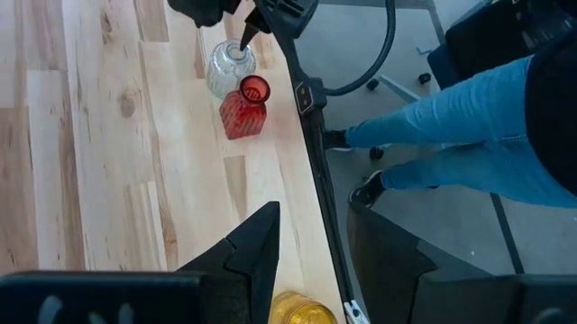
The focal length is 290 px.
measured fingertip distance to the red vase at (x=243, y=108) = 11.2 inches
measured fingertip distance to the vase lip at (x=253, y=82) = 10.6 inches
